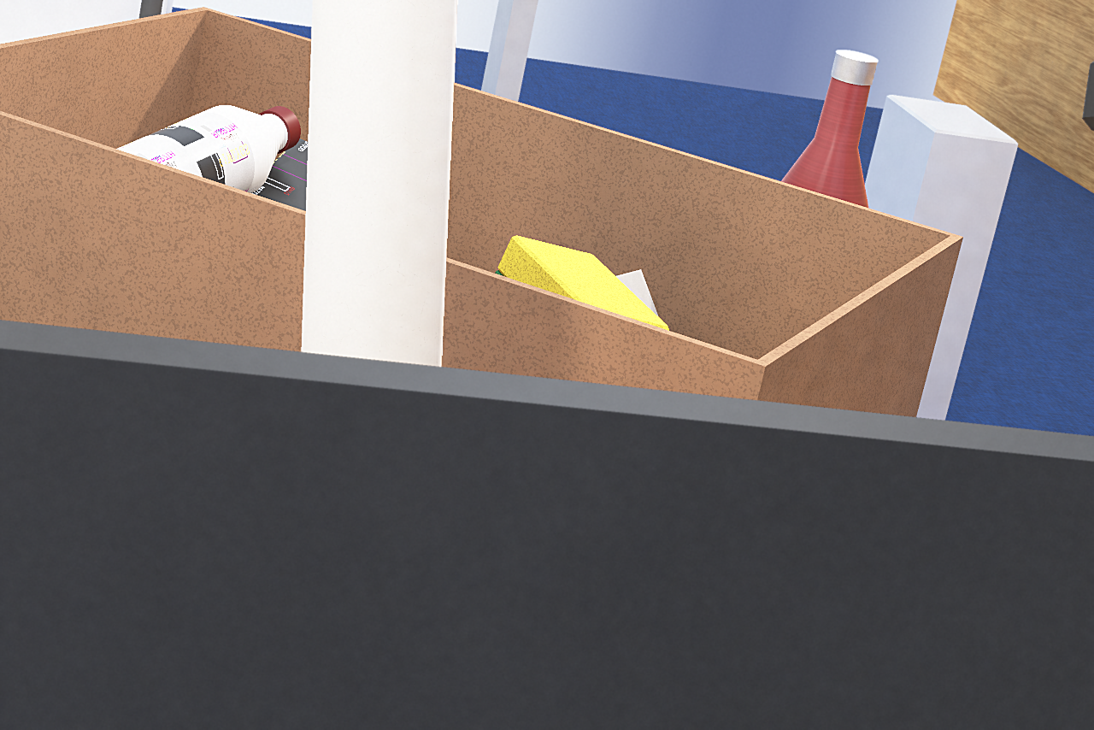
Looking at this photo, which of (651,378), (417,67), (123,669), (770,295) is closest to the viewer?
(123,669)

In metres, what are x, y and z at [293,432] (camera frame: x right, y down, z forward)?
(-0.063, 0.017, 0.645)

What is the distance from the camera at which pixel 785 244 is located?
1.798 metres

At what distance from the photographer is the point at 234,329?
152.9 centimetres

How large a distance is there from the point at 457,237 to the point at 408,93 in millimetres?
747

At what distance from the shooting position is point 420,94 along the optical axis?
115.7 centimetres

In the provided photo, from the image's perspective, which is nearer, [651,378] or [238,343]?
[651,378]

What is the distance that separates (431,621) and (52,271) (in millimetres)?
946

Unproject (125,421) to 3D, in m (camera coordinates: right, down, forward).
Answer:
(-0.102, 0.014, 0.634)

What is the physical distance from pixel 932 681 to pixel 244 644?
191 mm

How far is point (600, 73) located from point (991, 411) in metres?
2.192

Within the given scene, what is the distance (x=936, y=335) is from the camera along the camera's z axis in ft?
5.810

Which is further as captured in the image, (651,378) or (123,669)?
(651,378)

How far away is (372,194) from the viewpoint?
1160mm

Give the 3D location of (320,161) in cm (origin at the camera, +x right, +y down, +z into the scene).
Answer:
(-10.1, -9.1, 116.9)

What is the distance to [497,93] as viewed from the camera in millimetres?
4683

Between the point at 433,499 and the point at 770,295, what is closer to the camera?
the point at 433,499

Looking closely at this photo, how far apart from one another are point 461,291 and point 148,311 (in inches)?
8.21

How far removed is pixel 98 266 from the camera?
1558mm

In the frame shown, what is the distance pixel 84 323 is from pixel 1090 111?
0.787 meters

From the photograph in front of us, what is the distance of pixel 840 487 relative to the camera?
2.258 feet

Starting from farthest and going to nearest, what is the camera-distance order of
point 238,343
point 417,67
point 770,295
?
point 770,295, point 238,343, point 417,67

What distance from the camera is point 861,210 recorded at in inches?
69.68
